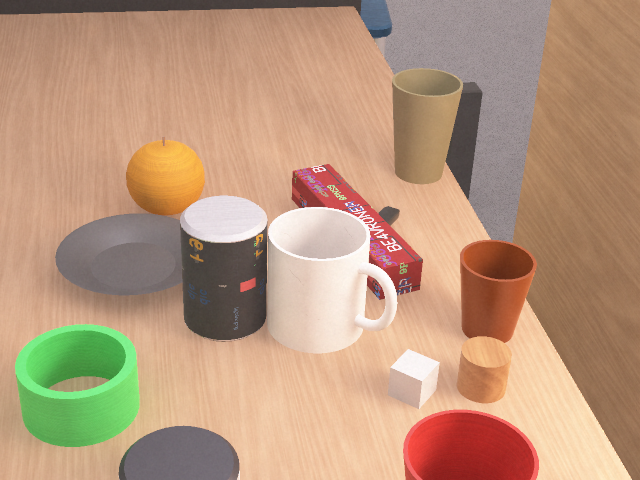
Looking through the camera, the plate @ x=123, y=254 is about 100.8 cm away.
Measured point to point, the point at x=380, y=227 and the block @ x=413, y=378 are 21.9 cm apart.
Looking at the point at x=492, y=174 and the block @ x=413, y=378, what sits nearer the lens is the block @ x=413, y=378.
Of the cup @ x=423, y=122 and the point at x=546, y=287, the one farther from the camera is the point at x=546, y=287.
